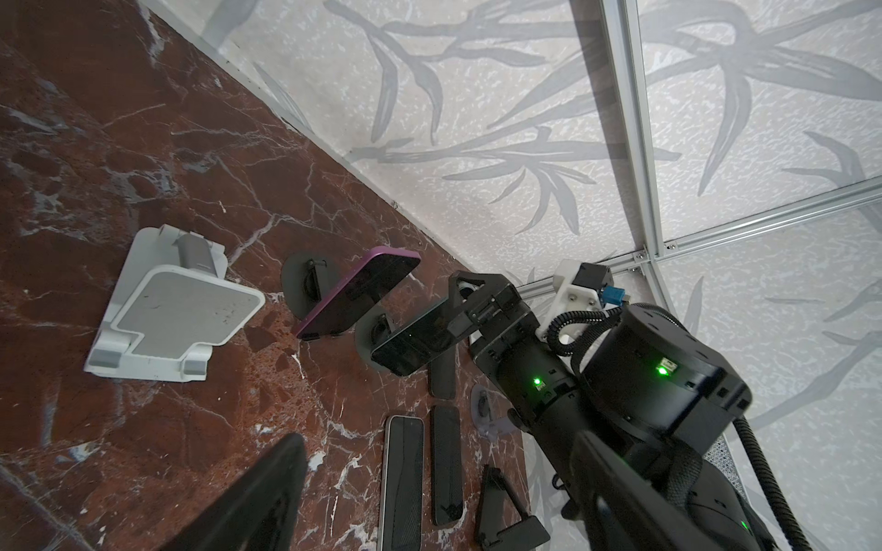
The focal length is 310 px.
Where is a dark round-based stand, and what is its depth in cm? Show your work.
Location: (310, 276)
Edge pixels: (285, 300), (325, 256)
Size in pixels = sqrt((325 - 285)^2 + (300 - 256)^2) = 59 px
Physical size: about 6.7 cm
Depth = focal length * physical size / size in pixels = 310 * 6.7 / 59 = 35.2 cm
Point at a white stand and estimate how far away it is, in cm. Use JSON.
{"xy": [176, 311], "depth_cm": 20.2}
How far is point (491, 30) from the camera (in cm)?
36.7
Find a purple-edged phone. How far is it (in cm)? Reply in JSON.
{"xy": [387, 265], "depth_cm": 29.3}
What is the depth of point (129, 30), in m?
0.284
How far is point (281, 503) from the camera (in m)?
0.081
